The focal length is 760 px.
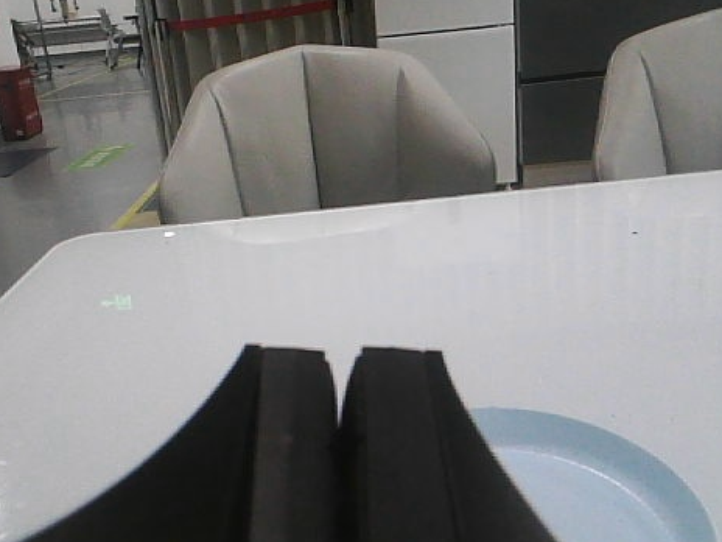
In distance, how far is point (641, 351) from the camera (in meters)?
0.54

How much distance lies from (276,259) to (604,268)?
0.32 meters

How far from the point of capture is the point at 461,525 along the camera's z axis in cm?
7.9

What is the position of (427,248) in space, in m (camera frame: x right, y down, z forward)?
(0.066, -0.023, 0.765)

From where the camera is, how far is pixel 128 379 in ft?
1.85

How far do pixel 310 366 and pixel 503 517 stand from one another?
3.8cm

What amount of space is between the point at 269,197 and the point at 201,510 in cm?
112.3

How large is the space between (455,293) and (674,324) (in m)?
0.17

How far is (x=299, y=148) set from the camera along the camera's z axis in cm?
120.1

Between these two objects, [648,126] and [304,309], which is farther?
[648,126]

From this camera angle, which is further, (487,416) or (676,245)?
(676,245)

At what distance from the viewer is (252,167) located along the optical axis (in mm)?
1169

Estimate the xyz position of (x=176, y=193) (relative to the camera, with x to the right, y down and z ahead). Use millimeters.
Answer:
(-260, -109, 1068)

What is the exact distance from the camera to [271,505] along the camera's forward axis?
0.08m

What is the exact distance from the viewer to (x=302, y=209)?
47.45 inches

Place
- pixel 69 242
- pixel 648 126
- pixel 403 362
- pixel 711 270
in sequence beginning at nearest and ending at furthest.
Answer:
pixel 403 362, pixel 711 270, pixel 69 242, pixel 648 126

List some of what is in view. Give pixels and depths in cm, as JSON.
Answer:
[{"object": "plate", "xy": [607, 514], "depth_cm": 39.0}]

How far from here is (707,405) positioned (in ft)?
1.54
